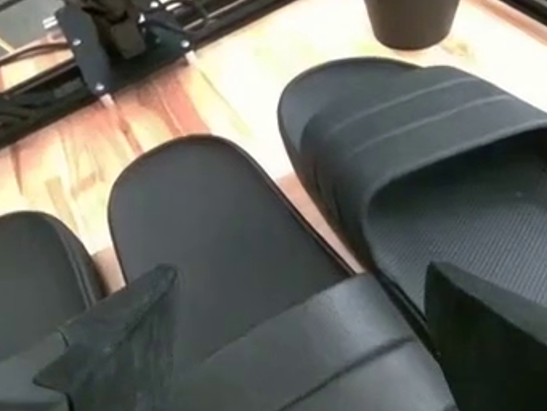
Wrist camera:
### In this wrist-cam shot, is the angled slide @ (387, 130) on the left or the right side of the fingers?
right

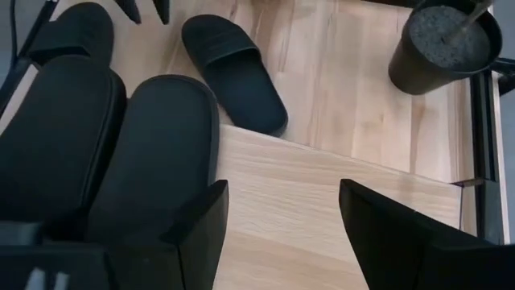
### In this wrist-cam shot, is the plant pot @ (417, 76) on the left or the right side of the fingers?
right

